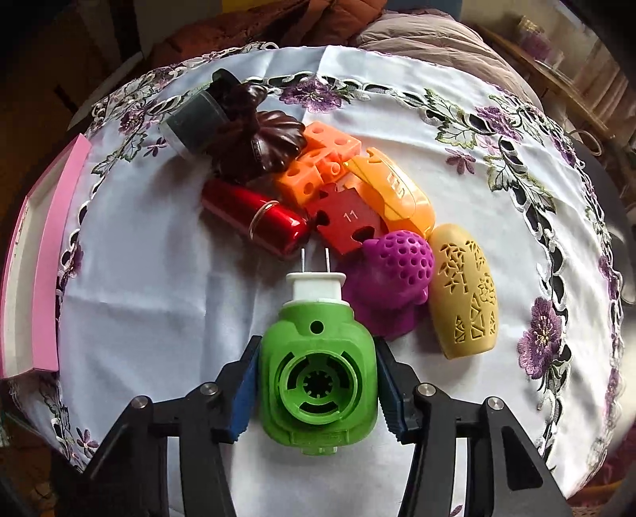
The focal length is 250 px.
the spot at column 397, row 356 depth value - 12 centimeters
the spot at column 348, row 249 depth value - 12 centimeters
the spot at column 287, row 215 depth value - 12 centimeters
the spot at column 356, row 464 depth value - 10 centimeters
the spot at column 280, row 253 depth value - 12 centimeters
